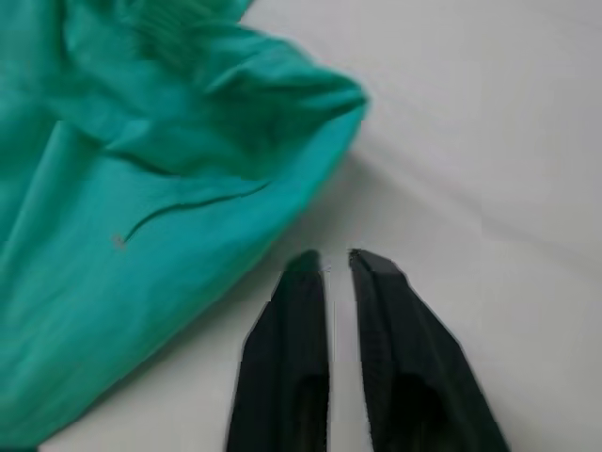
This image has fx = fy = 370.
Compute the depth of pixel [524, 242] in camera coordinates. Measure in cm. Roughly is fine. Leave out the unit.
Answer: 16
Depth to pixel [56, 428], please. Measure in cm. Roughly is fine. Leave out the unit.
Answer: 14
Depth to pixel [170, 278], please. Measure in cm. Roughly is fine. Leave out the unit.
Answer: 13
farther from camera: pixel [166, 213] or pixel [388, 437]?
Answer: pixel [166, 213]
